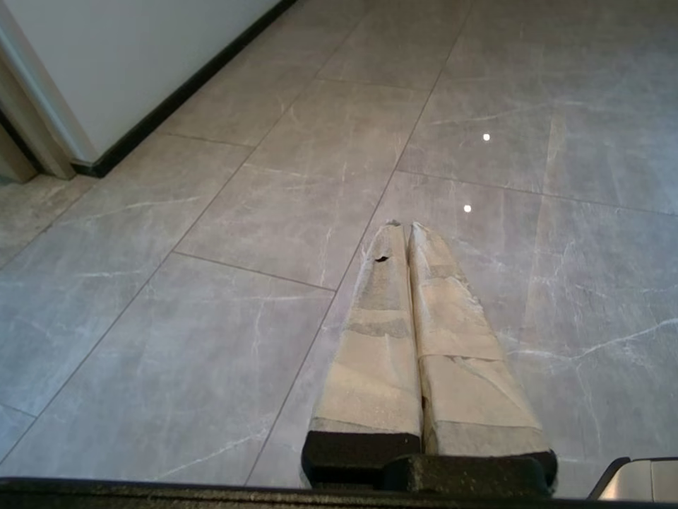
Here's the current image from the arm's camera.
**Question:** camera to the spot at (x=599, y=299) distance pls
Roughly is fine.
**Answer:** 879 mm

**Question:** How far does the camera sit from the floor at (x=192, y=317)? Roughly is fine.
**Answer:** 957 mm

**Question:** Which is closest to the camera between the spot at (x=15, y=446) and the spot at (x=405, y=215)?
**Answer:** the spot at (x=15, y=446)

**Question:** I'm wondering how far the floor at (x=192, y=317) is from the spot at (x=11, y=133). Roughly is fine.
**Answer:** 788 mm

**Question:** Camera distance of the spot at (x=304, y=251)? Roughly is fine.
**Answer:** 1055 mm

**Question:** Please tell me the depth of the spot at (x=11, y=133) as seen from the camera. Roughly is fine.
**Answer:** 1263 mm

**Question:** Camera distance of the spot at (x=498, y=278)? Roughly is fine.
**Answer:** 943 mm

